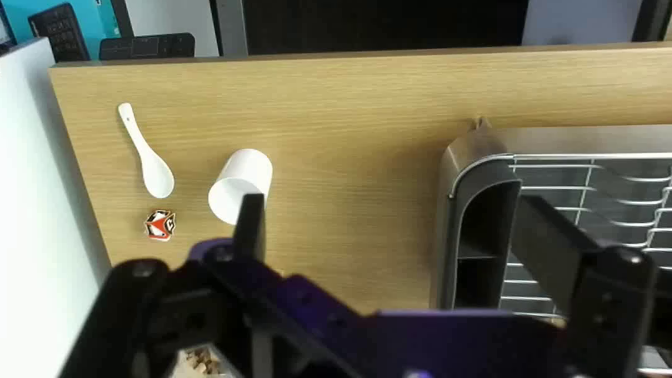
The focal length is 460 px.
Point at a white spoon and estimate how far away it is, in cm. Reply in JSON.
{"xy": [147, 155], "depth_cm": 63.6}
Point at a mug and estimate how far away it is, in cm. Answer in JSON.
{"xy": [254, 168], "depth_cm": 58.6}
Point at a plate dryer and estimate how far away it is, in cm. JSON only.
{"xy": [479, 141], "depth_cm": 50.6}
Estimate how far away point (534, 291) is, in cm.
66.7
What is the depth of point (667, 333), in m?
0.114
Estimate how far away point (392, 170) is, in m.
0.623
